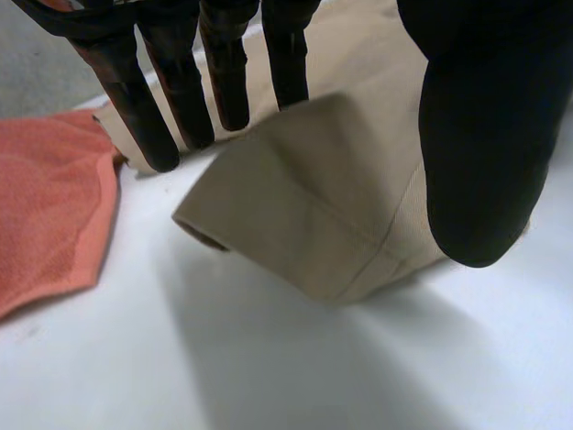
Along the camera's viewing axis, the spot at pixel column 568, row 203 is 162 mm out.
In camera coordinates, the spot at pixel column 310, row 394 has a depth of 133 mm.
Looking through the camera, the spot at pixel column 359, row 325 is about 144 mm away.
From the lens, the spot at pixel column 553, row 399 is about 112 mm away.
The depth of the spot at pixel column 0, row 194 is 320 mm.
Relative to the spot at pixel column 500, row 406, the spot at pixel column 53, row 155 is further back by 256 mm.
